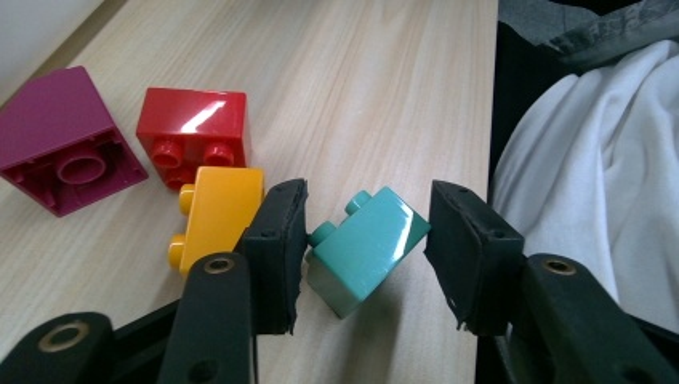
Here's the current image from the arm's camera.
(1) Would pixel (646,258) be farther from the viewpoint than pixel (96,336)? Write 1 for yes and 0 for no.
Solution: 1
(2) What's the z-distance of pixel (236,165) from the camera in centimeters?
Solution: around 12.0 cm
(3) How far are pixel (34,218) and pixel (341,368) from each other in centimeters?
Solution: around 11.6 cm
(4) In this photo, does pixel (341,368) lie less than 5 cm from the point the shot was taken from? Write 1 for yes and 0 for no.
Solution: 0
